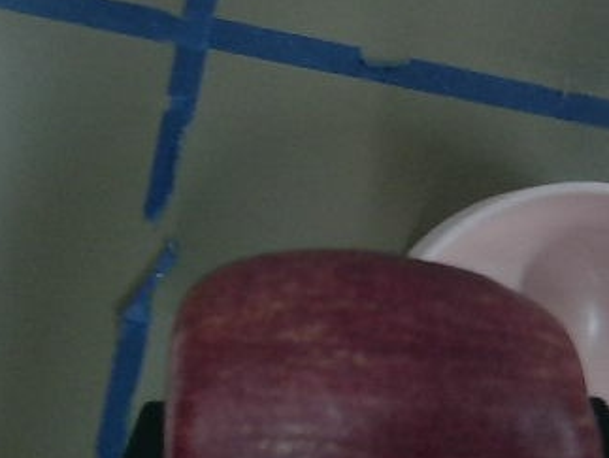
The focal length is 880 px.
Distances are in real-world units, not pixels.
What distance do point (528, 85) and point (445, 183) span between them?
43 mm

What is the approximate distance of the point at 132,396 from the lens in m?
0.30

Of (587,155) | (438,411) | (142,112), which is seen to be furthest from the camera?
(587,155)

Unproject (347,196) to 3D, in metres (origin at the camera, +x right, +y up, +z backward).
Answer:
(0.014, 0.011, -0.294)

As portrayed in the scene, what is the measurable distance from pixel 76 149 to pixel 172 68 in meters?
0.04

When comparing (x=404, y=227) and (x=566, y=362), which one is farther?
(x=404, y=227)

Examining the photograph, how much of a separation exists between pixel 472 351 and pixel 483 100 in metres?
0.18

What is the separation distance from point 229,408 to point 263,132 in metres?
0.18

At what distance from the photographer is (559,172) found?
0.30 metres

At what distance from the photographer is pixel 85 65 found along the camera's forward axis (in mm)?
275

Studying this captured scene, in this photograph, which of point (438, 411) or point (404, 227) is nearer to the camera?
point (438, 411)

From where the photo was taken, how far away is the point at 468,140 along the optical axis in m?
0.30

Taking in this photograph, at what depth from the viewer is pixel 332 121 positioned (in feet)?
0.95

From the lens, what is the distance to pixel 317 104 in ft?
0.94

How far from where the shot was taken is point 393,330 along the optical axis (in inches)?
4.83

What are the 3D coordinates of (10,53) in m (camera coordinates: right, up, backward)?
(-0.090, 0.054, -0.272)

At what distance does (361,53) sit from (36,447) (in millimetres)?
169

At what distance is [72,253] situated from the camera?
0.934ft

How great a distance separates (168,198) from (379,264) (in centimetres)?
16.1

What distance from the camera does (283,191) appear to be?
0.29m

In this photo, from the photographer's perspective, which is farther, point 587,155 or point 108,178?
point 587,155

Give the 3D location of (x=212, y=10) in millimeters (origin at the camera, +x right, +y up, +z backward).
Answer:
(-29, 69, -278)

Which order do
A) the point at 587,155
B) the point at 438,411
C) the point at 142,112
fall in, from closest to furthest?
1. the point at 438,411
2. the point at 142,112
3. the point at 587,155
